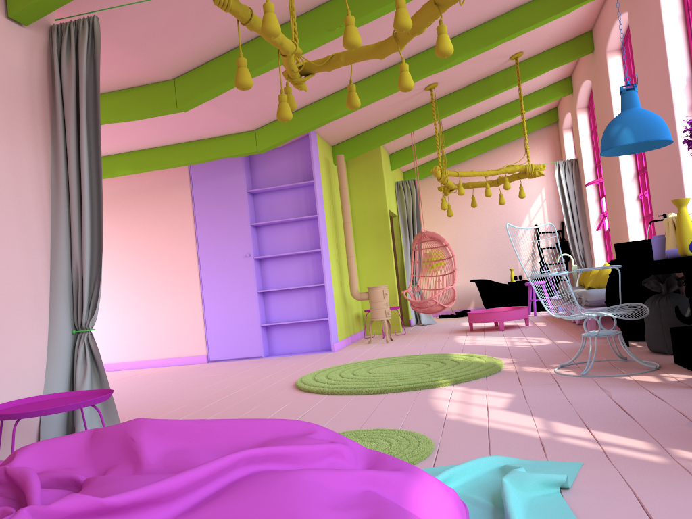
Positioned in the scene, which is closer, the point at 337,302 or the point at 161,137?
the point at 161,137

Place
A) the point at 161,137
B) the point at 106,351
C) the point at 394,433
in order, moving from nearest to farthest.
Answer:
1. the point at 394,433
2. the point at 161,137
3. the point at 106,351

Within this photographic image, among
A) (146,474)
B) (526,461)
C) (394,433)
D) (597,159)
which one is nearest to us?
(146,474)

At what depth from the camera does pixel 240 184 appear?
8.37 metres

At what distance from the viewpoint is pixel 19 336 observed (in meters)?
3.38

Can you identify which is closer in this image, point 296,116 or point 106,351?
point 296,116

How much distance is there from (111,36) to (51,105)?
3.31 ft

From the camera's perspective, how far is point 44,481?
1.76 meters

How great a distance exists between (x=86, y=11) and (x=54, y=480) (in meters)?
3.54

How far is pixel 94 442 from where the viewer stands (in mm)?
1891

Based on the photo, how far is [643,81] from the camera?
643cm

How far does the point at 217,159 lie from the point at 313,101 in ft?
4.78

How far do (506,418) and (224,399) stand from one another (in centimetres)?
264

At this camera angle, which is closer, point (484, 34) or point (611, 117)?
point (484, 34)

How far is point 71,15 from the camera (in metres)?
4.16

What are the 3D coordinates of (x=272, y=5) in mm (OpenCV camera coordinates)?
(-368, -1308, 3008)

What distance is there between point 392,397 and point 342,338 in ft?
13.8

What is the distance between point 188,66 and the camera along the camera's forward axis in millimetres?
5418

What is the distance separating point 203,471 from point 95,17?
346cm

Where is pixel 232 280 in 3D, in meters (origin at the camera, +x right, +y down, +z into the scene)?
(-1.58, 0.20, 8.39)

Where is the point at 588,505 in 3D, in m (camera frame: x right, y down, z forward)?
(0.85, 0.84, 2.10)

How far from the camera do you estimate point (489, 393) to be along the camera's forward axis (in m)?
4.21

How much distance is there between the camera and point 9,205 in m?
3.43
